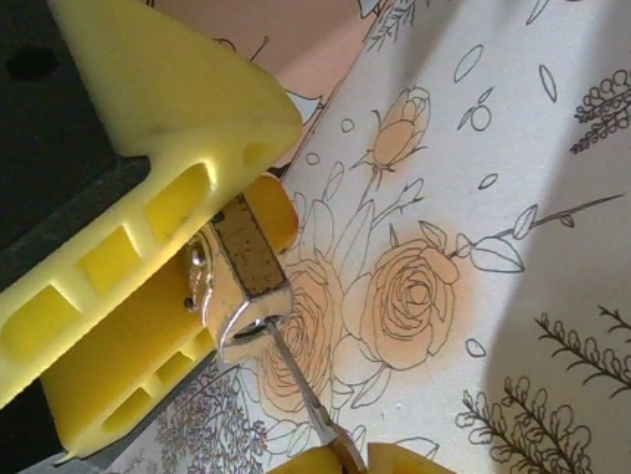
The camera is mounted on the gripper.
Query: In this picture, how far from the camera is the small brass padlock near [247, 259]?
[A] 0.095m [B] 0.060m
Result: A
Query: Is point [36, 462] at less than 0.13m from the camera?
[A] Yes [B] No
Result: A
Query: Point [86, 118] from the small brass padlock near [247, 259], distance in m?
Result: 0.036m.
